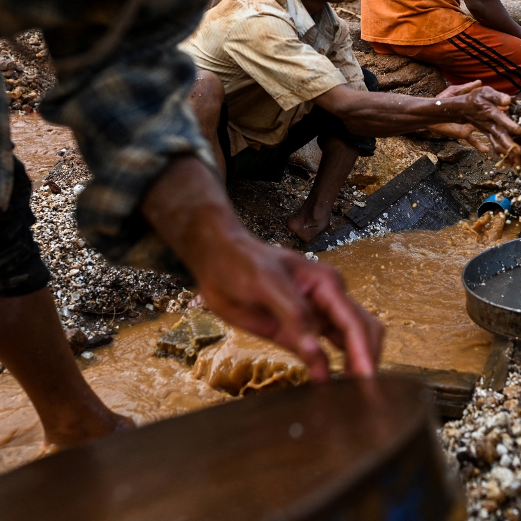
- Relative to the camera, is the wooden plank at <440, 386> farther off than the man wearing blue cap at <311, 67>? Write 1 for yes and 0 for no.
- 0
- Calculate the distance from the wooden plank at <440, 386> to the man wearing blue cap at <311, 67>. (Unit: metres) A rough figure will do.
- Around 1.14 metres.
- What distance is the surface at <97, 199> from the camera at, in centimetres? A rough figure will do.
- Around 151 centimetres.
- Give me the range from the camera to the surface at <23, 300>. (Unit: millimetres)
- Around 1848 millimetres.
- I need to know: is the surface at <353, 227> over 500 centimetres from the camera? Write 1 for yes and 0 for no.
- 0
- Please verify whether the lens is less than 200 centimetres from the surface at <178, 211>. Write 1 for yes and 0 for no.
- 1
